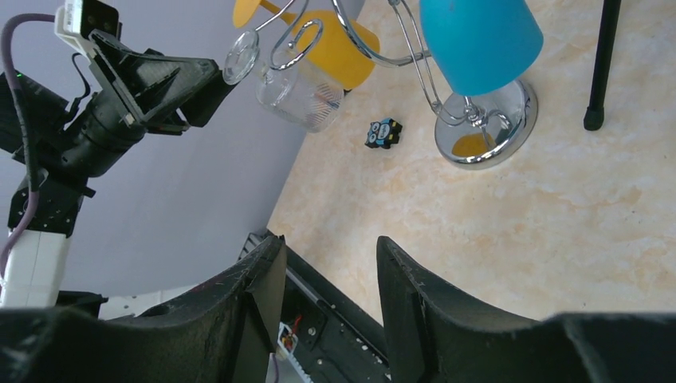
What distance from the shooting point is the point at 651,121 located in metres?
0.354

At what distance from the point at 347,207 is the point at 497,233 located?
0.300m

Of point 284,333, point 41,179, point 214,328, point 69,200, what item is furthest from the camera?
point 284,333

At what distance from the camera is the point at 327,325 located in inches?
23.70

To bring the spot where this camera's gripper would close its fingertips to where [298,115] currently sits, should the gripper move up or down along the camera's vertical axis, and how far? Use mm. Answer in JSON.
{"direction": "up", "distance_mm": 102}

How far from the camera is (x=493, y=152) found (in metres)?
0.459

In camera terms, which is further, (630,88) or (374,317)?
(374,317)

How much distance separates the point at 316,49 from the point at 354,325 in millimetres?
422

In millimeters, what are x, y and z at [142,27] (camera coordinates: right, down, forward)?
(-392, -332, 682)

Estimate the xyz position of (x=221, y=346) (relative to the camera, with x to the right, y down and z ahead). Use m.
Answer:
(-0.023, 0.029, 0.066)

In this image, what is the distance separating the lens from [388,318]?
116 millimetres

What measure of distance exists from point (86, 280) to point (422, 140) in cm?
76.3

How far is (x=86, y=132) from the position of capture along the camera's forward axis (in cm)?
35.3

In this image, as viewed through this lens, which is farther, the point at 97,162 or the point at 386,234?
the point at 386,234

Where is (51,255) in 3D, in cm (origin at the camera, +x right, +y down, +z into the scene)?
(-34.6, 7.4, 41.0)

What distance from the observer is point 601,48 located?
0.336 m

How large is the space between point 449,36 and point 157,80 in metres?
0.263

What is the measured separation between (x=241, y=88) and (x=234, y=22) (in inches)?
17.84

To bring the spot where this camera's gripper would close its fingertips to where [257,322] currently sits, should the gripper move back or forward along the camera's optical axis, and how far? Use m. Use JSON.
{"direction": "back", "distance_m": 0.054}

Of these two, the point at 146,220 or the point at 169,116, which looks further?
the point at 146,220

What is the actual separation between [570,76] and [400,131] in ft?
0.884

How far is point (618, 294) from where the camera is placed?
1.081 feet

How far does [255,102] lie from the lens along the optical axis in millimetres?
850

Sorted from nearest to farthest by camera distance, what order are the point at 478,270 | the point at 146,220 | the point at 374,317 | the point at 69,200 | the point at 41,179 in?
the point at 41,179 → the point at 69,200 → the point at 478,270 → the point at 374,317 → the point at 146,220

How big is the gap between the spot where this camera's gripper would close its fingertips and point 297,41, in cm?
16.9

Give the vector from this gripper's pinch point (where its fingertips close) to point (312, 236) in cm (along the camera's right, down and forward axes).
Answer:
(-5.1, 6.9, 57.9)

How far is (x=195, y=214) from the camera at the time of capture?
839 mm
